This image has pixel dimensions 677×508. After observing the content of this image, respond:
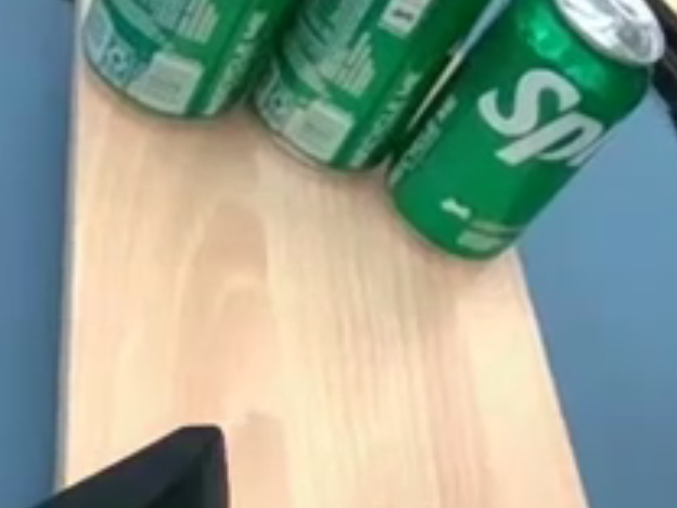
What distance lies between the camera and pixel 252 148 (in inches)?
17.16

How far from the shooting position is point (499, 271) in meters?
0.461

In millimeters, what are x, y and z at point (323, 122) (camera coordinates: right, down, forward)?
(-4, -52, 422)

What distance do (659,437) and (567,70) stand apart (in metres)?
0.220

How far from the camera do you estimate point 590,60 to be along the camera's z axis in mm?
378

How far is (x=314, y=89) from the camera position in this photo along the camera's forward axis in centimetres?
41.4

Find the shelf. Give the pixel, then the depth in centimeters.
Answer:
(320, 444), 36.0 centimeters

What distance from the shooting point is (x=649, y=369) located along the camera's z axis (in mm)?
545

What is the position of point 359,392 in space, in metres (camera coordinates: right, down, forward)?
(0.009, 0.050, 0.382)

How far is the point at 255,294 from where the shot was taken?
1.279ft

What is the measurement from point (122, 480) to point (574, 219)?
53.3cm

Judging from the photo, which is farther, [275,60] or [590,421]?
[590,421]

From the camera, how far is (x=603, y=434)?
1.629 feet

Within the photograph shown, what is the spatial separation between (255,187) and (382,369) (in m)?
0.090

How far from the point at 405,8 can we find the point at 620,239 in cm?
27.8

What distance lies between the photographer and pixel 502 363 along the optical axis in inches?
16.80
